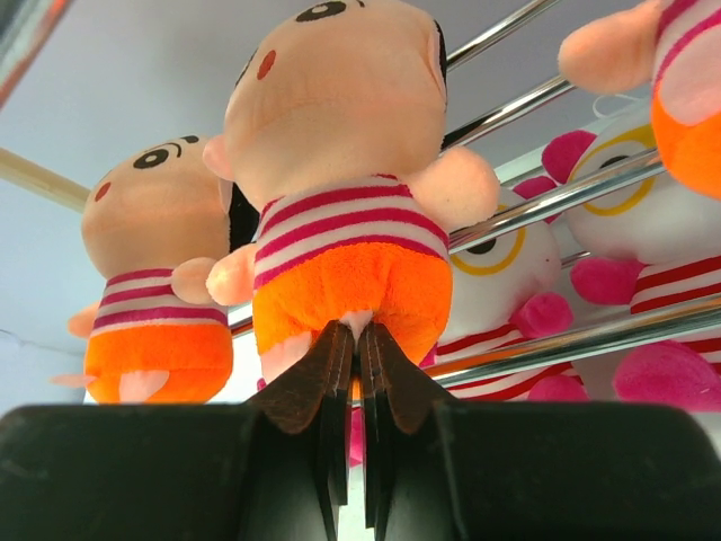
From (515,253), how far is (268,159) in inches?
6.53

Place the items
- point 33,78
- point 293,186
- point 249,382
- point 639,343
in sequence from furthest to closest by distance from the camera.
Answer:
point 249,382 → point 33,78 → point 293,186 → point 639,343

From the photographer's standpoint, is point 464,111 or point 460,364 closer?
point 460,364

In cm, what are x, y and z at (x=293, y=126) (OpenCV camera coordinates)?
(-2.4, -5.3, 16.4)

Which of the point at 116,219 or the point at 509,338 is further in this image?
the point at 509,338

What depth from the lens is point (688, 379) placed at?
20.7 cm

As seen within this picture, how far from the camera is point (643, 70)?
12.3cm

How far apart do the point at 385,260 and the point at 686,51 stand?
0.300 ft

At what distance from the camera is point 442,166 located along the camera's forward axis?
155mm

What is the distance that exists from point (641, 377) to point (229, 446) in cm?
23.4

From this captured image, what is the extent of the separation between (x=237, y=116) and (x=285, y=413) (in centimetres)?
14.2

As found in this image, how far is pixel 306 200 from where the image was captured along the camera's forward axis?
16.5 cm

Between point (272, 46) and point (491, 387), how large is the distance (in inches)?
8.69

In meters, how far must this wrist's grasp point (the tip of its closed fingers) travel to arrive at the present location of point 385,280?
0.020

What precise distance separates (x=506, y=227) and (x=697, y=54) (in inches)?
3.87

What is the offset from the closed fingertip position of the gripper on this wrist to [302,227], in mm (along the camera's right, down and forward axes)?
(-17, -34, 10)

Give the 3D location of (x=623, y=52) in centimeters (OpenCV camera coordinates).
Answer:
(7.4, -6.0, 12.1)

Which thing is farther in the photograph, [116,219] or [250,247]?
[116,219]

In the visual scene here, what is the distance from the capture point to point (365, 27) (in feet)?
0.549

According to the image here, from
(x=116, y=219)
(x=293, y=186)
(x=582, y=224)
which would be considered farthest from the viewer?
(x=582, y=224)

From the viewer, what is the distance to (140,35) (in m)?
0.332

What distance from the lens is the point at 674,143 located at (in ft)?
0.358

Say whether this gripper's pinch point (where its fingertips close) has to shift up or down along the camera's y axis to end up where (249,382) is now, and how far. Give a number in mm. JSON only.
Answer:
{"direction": "down", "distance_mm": 123}

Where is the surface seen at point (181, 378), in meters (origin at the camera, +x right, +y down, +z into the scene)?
(-0.089, 0.055, 0.223)

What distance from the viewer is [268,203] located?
181 millimetres

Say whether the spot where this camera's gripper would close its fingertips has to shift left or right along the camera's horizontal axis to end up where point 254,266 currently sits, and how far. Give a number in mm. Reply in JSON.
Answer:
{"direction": "left", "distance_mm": 41}

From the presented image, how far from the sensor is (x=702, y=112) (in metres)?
0.096
